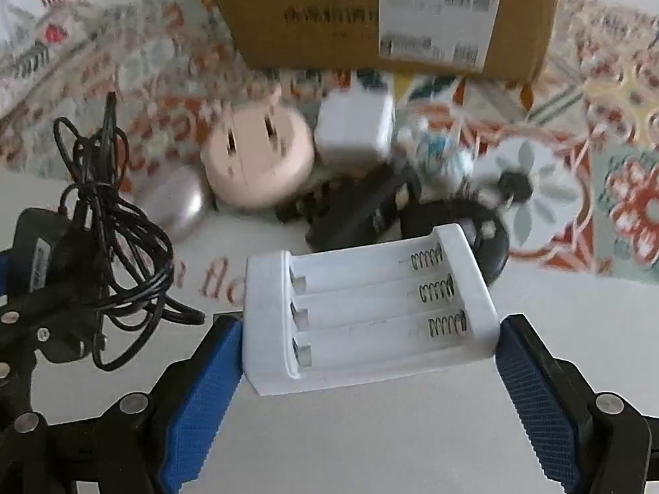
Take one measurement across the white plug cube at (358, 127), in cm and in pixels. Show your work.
Actual size ≈ 4.7 cm
Edge pixels: (316, 125), (393, 129)
Size in pixels = √((393 - 316)² + (129 - 125)²) = 77 px
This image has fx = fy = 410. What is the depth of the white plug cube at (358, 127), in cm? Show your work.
Depth = focal length × actual size / size in pixels = 410 × 4.7 / 77 = 25.0 cm
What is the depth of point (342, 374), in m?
0.109
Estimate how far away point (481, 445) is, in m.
0.173
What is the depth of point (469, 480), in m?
0.165
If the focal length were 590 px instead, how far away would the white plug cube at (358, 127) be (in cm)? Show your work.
Depth = focal length × actual size / size in pixels = 590 × 4.7 / 77 = 36.0 cm
